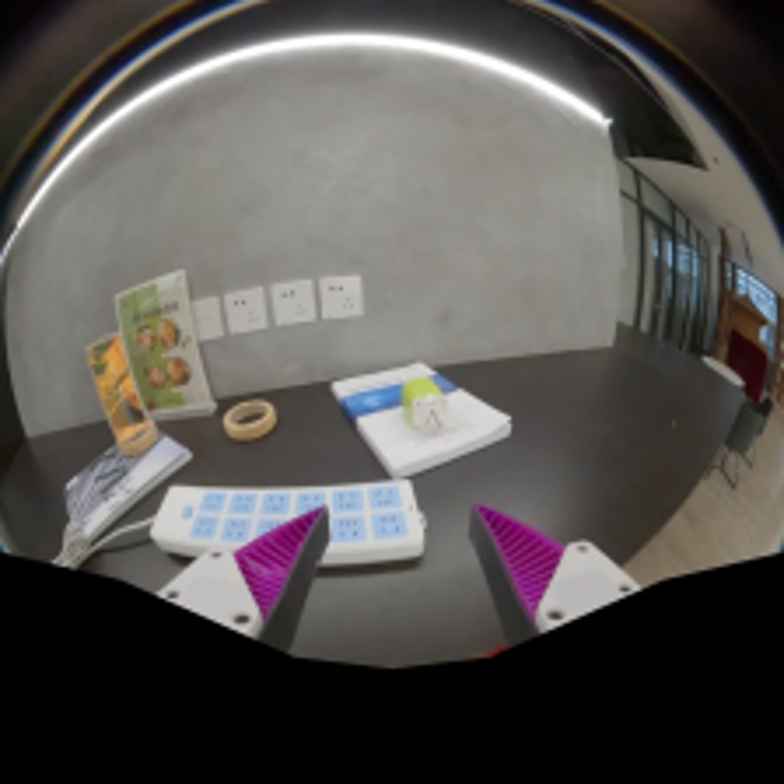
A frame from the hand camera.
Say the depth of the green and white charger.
44 centimetres.

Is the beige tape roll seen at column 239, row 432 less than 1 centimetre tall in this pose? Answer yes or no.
No.

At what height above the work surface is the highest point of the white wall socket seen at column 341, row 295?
23 centimetres.

